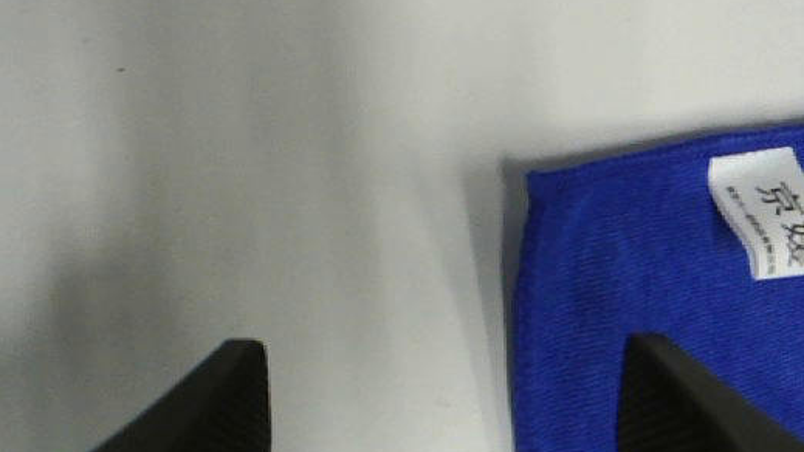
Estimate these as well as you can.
Q: Locate the tag with one point. Don't guess: give 'none' if it isn't shown.
A: 769,211
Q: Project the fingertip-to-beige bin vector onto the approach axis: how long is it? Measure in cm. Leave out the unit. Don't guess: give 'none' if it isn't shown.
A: none
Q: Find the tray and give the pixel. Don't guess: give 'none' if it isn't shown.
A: none
